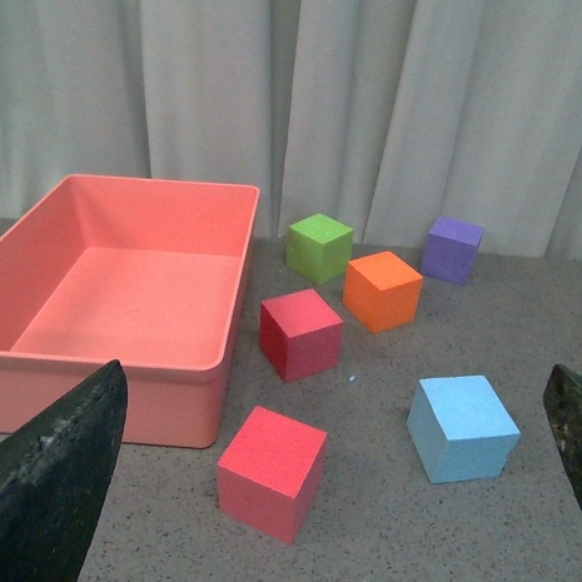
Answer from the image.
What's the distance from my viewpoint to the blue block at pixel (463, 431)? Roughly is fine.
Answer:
38 cm.
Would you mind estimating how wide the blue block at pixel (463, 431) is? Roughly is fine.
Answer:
8 cm.
